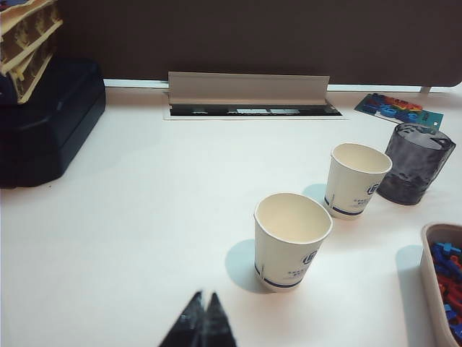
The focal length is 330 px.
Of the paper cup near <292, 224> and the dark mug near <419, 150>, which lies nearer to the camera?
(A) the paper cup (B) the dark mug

A

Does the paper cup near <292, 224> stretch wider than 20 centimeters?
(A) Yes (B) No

B

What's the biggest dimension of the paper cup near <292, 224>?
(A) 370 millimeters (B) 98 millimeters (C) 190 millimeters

B

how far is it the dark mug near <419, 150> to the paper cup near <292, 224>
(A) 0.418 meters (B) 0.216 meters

B

